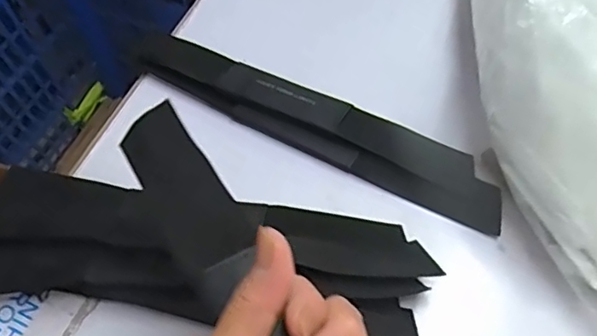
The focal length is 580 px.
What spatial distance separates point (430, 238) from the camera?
1.292 ft

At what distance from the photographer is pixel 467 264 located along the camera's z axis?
384 mm

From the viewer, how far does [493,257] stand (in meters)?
0.39

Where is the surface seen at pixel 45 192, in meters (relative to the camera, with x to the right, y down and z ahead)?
(-0.178, 0.017, 0.408)

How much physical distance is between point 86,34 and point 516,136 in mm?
1070

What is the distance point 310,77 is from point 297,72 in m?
0.01

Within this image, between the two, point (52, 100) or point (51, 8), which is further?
point (52, 100)

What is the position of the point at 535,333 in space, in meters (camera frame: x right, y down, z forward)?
(0.147, 0.103, 0.360)

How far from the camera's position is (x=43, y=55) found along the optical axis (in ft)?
3.78

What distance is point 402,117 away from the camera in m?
0.45

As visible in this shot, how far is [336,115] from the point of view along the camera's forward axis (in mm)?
442

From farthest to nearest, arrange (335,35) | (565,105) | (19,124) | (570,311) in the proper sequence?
(19,124), (335,35), (570,311), (565,105)

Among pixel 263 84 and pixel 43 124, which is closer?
pixel 263 84

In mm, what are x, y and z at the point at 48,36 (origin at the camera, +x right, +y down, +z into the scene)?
(-495, -261, 1145)

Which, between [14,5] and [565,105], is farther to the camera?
[14,5]

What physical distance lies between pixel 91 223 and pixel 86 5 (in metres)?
0.92

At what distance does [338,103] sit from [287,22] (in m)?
0.11

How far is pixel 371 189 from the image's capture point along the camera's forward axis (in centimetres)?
42.3

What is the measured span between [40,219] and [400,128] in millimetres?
265

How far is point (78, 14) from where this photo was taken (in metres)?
1.18

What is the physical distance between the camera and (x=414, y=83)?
0.47 m

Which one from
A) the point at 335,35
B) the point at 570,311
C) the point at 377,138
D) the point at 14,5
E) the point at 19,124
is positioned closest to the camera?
the point at 570,311

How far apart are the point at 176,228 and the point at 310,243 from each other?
0.09m
